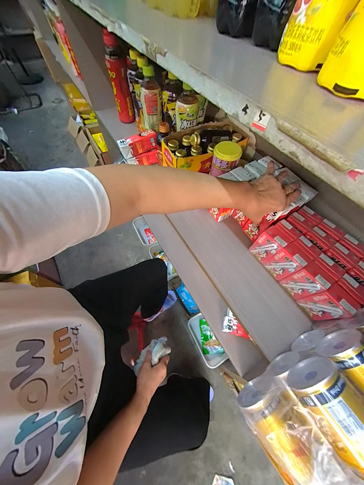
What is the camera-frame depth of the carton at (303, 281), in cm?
33.9
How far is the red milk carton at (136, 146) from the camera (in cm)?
51.0
